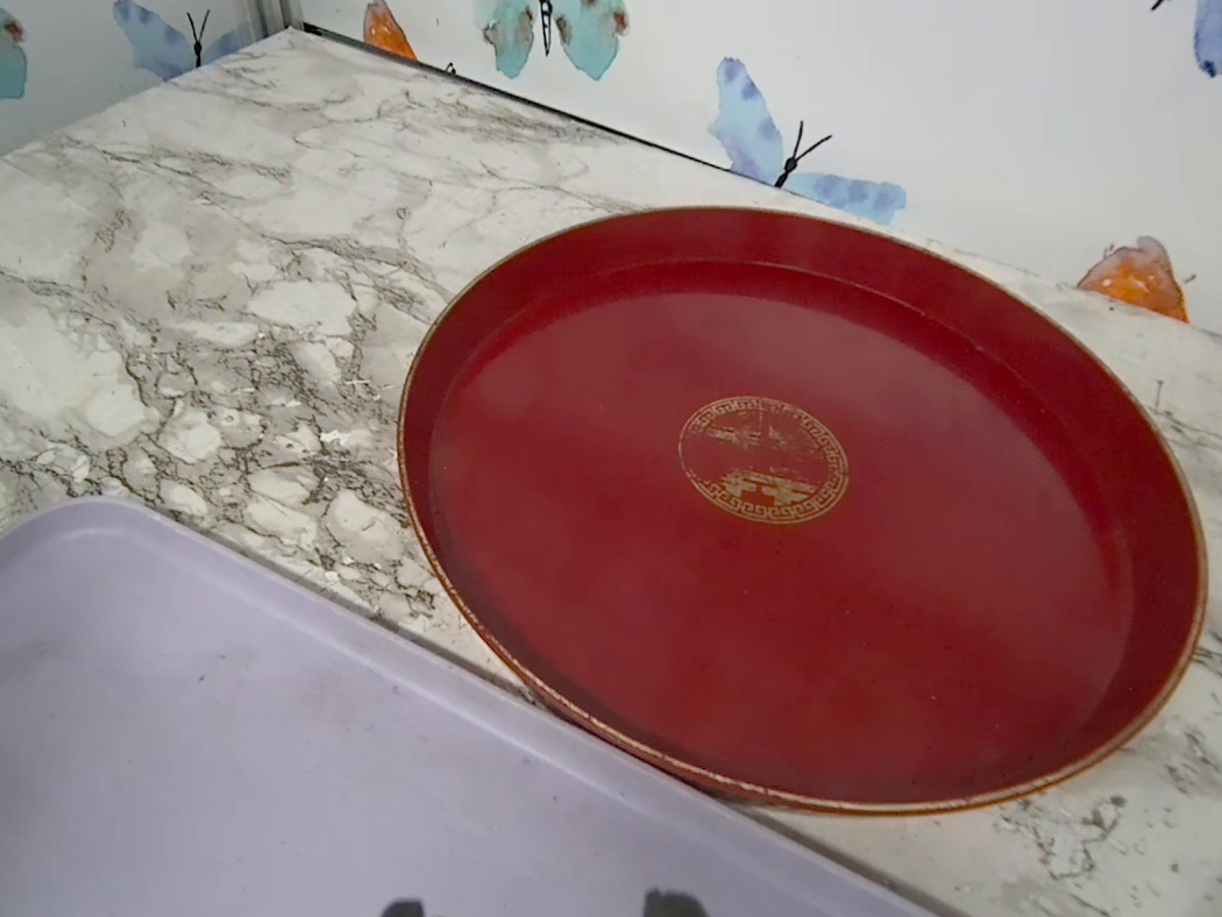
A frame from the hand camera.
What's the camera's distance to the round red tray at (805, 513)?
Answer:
In camera coordinates, the round red tray at (805, 513) has a depth of 12.3 inches.
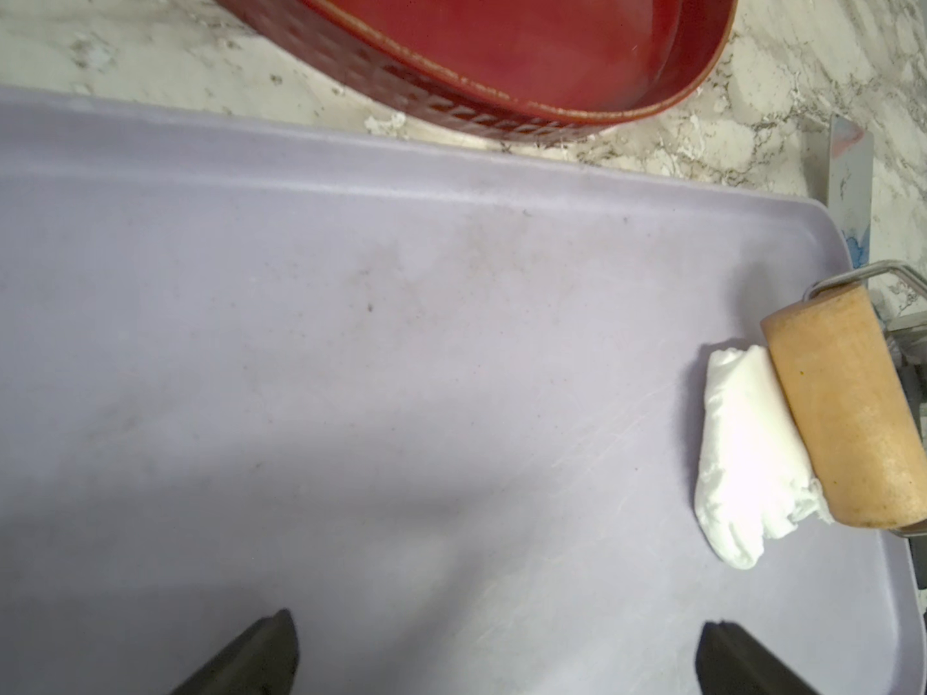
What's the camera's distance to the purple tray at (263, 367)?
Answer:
In camera coordinates, the purple tray at (263, 367) has a depth of 4.1 inches.
